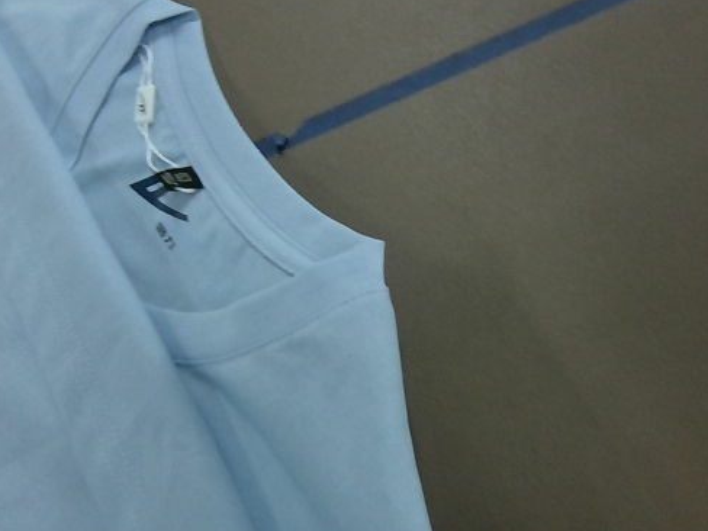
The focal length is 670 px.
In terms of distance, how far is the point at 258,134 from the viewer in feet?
0.915

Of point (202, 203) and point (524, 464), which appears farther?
point (202, 203)

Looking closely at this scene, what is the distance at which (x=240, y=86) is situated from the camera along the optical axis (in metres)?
0.291

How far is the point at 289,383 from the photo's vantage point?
225 mm

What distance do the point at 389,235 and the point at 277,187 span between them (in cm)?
4.8

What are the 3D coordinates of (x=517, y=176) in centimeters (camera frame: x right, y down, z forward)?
(6.1, -3.3, 24.9)

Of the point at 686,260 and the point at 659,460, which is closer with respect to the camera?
the point at 659,460

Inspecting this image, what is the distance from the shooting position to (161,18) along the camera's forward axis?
30.5cm

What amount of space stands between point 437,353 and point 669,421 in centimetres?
7.6

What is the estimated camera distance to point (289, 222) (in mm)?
254

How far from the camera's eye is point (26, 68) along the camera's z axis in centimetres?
31.5

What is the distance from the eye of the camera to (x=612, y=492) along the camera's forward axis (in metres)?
0.202

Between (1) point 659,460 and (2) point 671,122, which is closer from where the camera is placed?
(1) point 659,460

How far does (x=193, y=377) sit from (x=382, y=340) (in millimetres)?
75

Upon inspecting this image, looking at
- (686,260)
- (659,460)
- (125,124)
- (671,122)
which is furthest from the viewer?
(125,124)

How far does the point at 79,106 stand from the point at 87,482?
0.537ft

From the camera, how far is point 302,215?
0.254m

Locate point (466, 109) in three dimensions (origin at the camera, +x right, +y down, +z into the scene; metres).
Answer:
(0.044, -0.061, 0.265)

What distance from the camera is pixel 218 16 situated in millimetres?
309

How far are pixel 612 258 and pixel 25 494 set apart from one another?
0.732 feet

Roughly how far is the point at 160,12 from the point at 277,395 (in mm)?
187

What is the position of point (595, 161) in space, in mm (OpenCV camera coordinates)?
(89, -38, 246)

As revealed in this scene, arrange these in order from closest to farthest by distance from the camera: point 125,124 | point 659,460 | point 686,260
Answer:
point 659,460
point 686,260
point 125,124
